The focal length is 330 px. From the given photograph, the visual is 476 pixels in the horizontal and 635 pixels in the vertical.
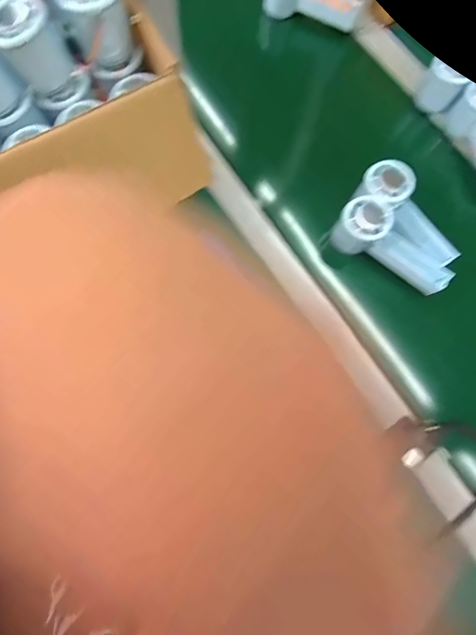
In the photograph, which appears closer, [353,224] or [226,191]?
[353,224]

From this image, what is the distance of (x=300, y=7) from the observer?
1.763ft

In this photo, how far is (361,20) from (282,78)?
20.3cm

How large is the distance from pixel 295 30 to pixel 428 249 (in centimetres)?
48.3

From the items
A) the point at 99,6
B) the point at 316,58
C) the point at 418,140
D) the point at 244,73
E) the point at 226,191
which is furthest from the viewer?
the point at 244,73

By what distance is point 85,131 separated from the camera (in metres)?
0.290

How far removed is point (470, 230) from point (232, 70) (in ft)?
1.886

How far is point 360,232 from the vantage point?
40.8 cm

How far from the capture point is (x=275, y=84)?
724 millimetres

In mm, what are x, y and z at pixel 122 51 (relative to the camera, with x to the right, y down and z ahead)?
(-123, -280, 336)

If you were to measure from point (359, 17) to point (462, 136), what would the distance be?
256mm

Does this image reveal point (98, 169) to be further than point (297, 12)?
No

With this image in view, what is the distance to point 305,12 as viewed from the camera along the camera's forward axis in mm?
543

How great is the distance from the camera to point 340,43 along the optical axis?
1.956 ft

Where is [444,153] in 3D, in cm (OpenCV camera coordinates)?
(31.9, -25.7, 53.4)

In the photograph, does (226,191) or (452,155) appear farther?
(452,155)

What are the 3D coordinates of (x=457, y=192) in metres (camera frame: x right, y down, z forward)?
(0.342, -0.198, 0.541)

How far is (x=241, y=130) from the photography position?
2.840 feet

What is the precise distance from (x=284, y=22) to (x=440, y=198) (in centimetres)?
42.0

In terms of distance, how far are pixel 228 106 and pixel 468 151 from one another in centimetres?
55.4

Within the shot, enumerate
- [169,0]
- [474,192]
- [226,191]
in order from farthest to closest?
[474,192]
[226,191]
[169,0]

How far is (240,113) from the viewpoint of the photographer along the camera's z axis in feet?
2.666

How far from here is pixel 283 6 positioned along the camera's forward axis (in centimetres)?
54.1
